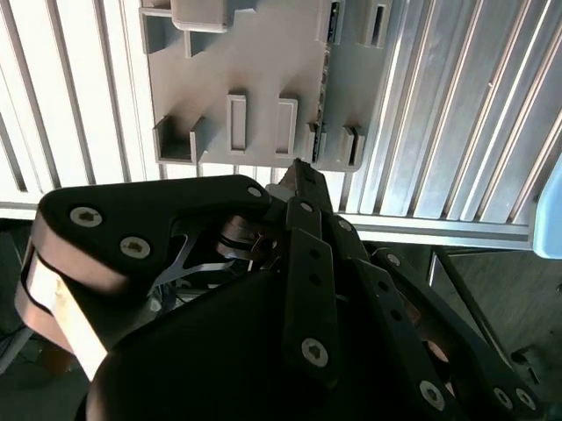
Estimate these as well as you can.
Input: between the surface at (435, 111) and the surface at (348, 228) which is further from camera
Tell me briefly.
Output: The surface at (435, 111).
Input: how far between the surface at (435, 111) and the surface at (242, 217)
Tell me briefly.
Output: Close to 29.4cm.
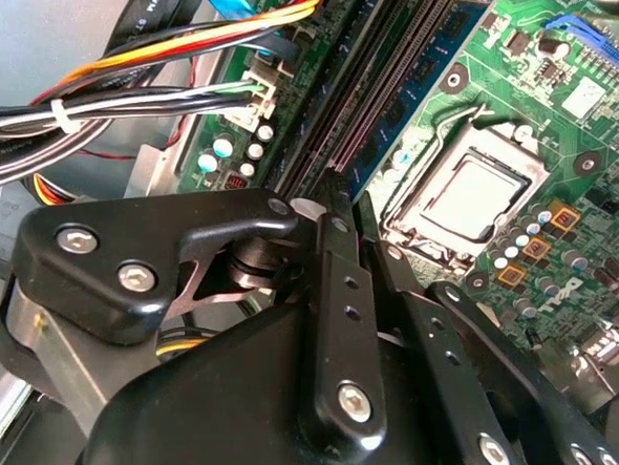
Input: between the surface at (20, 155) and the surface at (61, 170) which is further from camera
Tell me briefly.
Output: The surface at (61, 170).
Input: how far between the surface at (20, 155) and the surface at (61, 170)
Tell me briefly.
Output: Close to 8.3cm.
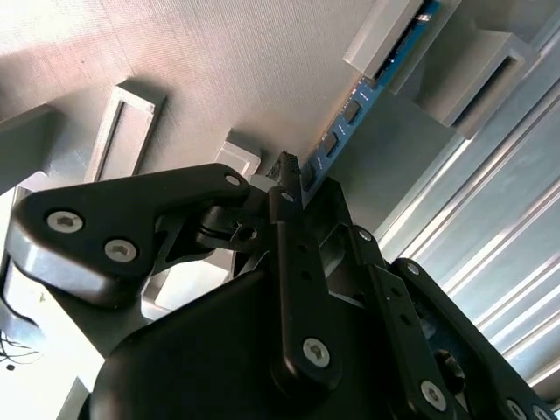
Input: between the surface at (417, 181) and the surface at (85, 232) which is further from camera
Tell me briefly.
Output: The surface at (417, 181).
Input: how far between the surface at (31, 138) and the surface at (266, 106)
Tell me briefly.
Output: Close to 9.8cm.
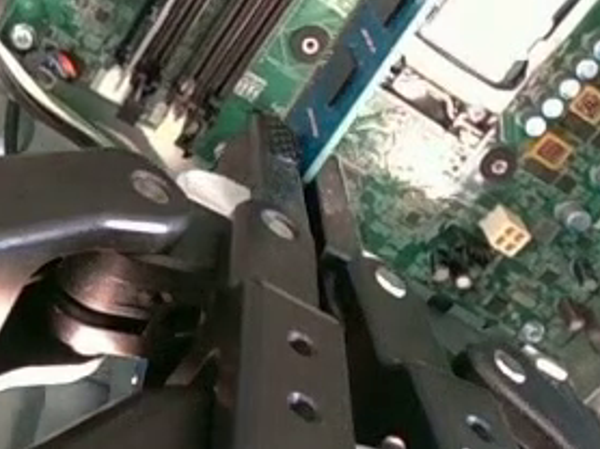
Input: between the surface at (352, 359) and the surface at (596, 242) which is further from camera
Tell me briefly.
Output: The surface at (596, 242).
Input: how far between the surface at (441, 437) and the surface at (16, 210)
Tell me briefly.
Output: Close to 5.4cm.
